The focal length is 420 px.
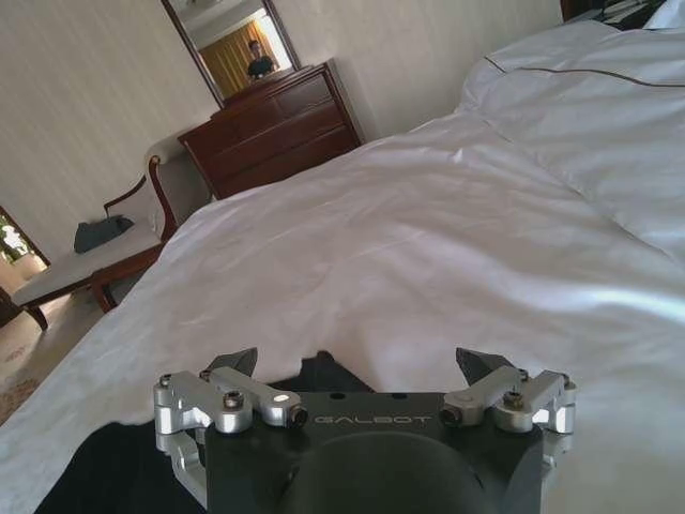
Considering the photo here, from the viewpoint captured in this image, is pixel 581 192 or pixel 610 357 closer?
pixel 610 357

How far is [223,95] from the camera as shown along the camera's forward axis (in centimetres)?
313.8

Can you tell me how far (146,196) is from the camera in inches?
136.50

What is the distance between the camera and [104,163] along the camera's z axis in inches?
137.09

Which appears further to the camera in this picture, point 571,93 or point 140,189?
point 140,189

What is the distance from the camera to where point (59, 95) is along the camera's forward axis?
323.8 centimetres

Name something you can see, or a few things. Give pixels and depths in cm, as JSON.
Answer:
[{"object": "T-shirt", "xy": [320, 373], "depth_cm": 44.7}]

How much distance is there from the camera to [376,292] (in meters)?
0.600

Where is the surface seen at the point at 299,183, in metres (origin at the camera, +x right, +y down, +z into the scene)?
(-0.119, -0.237, 1.281)

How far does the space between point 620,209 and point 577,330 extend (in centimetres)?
17.2

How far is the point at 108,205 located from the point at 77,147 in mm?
517

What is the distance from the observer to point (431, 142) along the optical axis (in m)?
1.131

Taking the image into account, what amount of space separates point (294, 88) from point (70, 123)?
1.989 metres

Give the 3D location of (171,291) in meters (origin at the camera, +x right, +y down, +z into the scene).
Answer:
(-0.382, 0.071, 0.960)

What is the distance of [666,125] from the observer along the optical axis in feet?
1.505

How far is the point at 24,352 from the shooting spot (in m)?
3.214

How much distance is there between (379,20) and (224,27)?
108.7cm

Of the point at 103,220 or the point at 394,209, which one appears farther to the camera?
the point at 103,220
